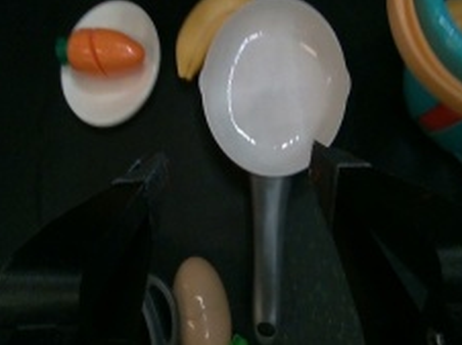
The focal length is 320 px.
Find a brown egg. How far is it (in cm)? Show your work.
Location: (205, 321)
Opposite edges: (181, 316), (228, 310)
Apparent size = sqrt((228 - 181)^2 + (316 - 310)^2) = 47 px
Actual size: about 3.3 cm
Distance = focal length * actual size / apparent size = 320 * 3.3 / 47 = 22.5 cm
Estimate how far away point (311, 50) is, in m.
0.29
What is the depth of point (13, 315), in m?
0.07
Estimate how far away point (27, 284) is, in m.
0.07
